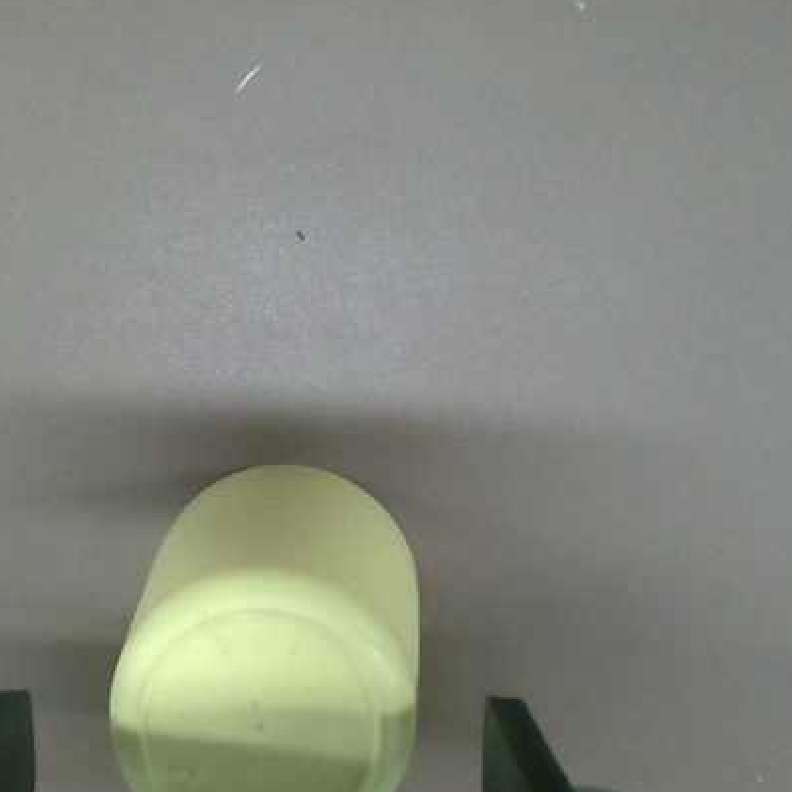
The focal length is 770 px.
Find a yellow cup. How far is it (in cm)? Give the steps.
Position in the image: (264, 672)
Edge pixels: (133, 618), (417, 713)
Size in pixels = sqrt((417 - 133)^2 + (713 - 618)^2) = 299 px
Real size: about 5.5 cm
Distance = focal length * real size / size in pixels = 770 * 5.5 / 299 = 14.2 cm
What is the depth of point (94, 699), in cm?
22.1
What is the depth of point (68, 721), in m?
0.222
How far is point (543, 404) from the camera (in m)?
0.213
